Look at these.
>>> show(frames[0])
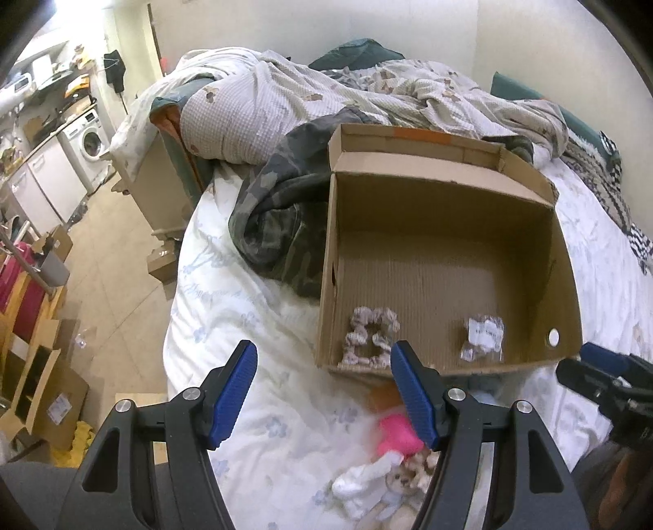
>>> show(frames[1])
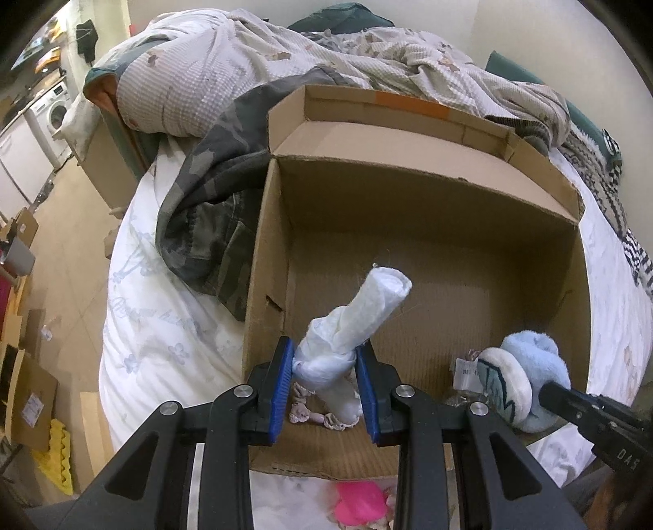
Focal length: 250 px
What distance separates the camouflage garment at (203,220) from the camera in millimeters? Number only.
218
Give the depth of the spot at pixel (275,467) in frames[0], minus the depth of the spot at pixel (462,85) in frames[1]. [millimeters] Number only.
-101
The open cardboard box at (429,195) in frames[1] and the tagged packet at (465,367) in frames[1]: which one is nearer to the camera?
open cardboard box
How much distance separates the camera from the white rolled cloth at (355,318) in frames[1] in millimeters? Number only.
95
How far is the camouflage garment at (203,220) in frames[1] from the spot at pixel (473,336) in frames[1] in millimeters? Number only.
288
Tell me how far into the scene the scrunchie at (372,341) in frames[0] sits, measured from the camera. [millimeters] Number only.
259
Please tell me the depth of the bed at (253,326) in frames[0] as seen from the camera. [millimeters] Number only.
275
